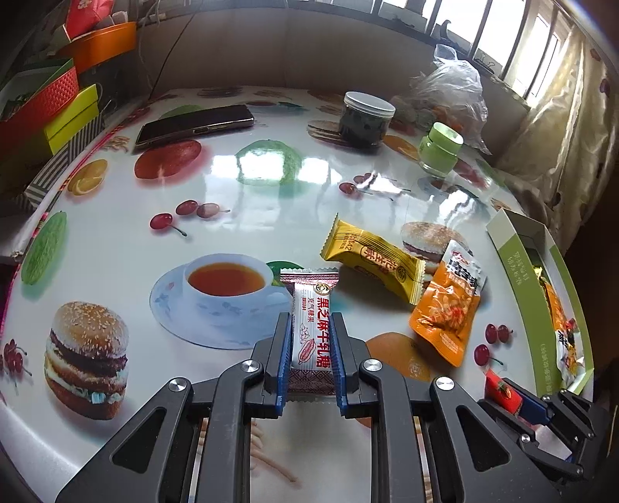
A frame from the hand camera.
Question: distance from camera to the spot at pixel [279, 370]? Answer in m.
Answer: ~0.078 m

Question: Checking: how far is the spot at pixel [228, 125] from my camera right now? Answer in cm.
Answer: ~25.7 cm

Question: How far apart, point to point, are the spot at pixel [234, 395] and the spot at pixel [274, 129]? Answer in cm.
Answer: ~30.2 cm

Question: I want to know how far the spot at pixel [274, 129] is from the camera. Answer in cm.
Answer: ~27.6 cm

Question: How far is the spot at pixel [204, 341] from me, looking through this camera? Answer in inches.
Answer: ~4.9 in

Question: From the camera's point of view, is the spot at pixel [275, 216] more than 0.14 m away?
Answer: Yes

